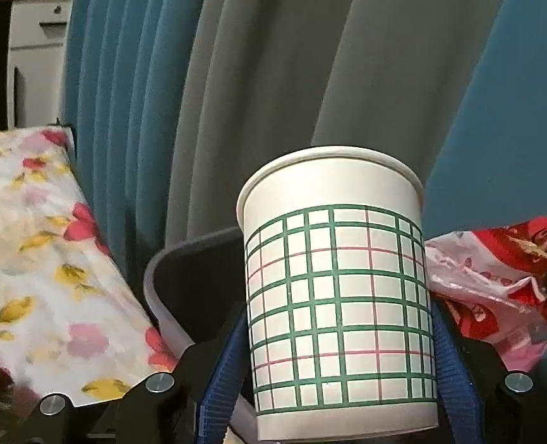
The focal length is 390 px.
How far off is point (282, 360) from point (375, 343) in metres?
0.02

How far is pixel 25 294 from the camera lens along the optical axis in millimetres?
232

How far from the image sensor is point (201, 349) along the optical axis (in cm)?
9.5

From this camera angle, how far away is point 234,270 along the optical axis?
29.2cm

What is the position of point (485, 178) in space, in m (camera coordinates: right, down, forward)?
(0.164, -0.034, 0.266)

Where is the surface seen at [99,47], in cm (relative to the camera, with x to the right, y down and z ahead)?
(-38.9, -36.4, 70.9)

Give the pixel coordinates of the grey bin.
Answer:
(168, 311)

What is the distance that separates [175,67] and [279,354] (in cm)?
41.2

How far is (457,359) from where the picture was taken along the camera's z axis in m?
0.08

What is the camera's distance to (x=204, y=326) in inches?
11.14

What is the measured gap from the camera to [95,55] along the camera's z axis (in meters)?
0.74

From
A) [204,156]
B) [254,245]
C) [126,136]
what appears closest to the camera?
[254,245]

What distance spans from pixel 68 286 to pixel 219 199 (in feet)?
0.65

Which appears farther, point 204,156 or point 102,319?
point 204,156

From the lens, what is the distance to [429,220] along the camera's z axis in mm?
319

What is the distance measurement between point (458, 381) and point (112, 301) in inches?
9.29

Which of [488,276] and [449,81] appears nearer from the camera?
[488,276]

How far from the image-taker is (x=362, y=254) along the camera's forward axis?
0.09 metres
